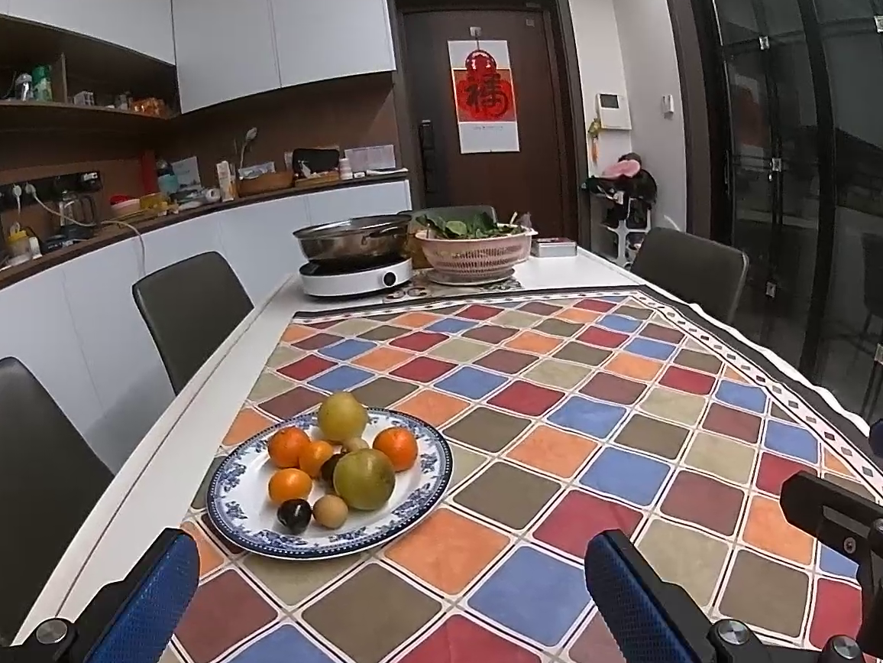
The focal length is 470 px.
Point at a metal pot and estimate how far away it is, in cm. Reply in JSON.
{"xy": [348, 244], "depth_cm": 91.0}
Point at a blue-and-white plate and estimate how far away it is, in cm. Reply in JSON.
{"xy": [242, 513], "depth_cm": 37.0}
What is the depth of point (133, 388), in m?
1.217
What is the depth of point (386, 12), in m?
1.537
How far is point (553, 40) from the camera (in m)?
1.899
